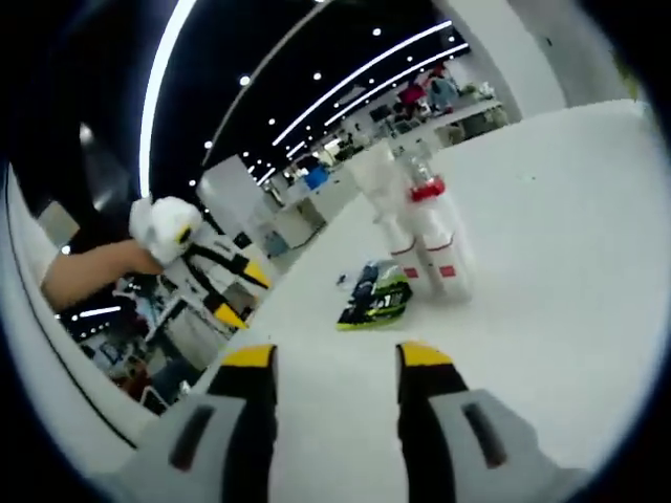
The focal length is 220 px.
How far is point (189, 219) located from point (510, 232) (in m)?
0.401

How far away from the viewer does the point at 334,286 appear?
0.429 meters

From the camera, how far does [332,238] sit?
69.6 centimetres

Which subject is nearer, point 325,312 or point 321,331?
point 321,331

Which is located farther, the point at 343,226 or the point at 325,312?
the point at 343,226

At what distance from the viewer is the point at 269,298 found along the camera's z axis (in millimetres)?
598

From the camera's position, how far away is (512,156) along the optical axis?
38.7cm

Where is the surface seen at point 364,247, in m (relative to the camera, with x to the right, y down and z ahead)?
(0.061, -0.003, 0.497)

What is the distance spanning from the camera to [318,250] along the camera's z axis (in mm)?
686

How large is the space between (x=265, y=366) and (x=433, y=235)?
6.76 inches

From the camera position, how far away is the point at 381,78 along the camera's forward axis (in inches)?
177.49

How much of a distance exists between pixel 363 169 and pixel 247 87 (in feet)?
11.269

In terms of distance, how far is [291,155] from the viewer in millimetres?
5150

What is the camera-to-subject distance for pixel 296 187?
11.286ft

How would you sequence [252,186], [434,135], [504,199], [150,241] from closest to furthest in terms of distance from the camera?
[150,241] < [504,199] < [434,135] < [252,186]

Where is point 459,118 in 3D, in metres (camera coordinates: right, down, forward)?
(1.219, -1.301, 1.656)

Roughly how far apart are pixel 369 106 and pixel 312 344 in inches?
246.91

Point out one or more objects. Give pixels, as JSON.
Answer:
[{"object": "counter", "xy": [567, 241]}]
